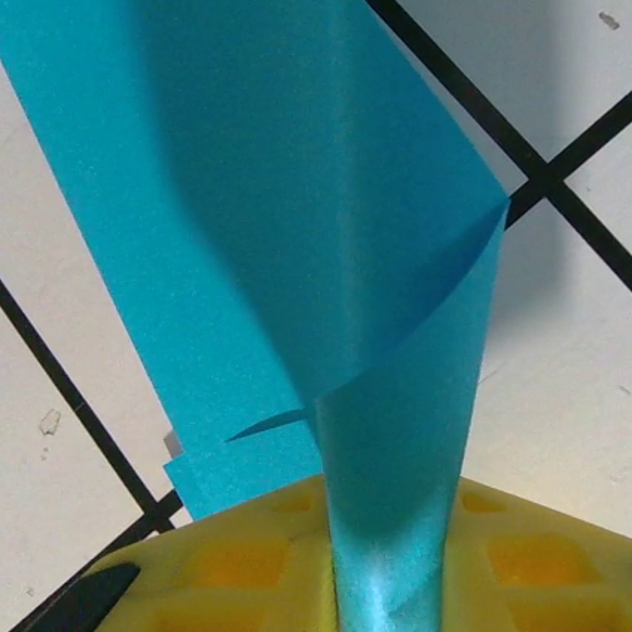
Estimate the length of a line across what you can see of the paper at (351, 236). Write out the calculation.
Actual size ≈ 7.7 cm
Opposite edges: (128, 330), (495, 177)
Size in pixels = sqrt((495 - 128)^2 + (330 - 177)^2) = 398 px
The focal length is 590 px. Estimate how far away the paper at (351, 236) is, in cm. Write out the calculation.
Distance from the camera = focal length * actual size / size in pixels = 590 * 7.7 / 398 = 11.4 cm
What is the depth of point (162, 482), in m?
0.119
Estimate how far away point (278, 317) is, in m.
0.107
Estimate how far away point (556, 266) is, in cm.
10.0
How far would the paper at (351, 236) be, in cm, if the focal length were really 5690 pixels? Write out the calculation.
Distance from the camera = focal length * actual size / size in pixels = 5690 * 7.7 / 398 = 110.1 cm
